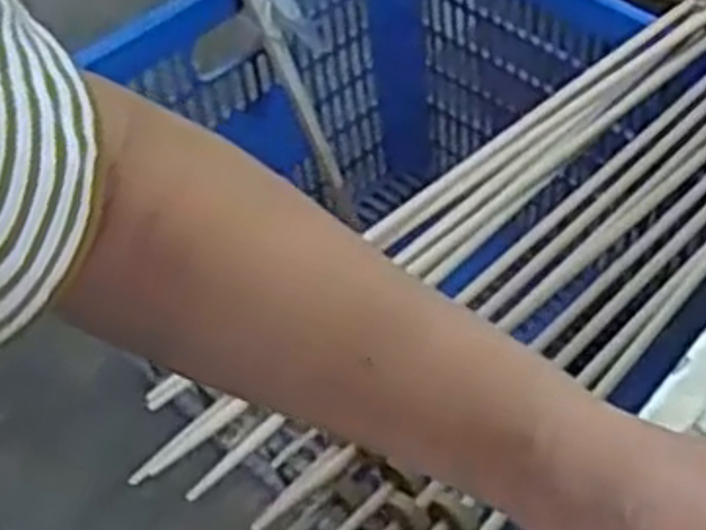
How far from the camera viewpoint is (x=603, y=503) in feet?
1.101

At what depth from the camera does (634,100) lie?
994 millimetres

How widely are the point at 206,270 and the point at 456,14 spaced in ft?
2.919

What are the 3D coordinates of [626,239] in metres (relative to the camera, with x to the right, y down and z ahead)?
(0.214, -0.019, 0.874)

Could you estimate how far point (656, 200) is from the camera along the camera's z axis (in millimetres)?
911

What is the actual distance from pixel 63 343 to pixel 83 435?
9.8cm

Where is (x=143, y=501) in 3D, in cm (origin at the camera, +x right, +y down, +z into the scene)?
(-19.8, 22.8, 119.5)

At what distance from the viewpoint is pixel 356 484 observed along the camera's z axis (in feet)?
2.421

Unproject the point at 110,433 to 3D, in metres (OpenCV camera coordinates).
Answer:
(-0.234, 0.164, 1.211)

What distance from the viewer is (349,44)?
50.21 inches

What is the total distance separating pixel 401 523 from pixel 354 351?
1.237 ft

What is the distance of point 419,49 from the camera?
129.5 centimetres

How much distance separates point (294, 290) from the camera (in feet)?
1.258

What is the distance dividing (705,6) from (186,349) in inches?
29.00

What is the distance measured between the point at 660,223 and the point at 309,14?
471 mm

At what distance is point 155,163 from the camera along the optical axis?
0.405 m

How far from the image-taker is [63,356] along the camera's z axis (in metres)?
1.234

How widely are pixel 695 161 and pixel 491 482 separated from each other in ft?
2.076
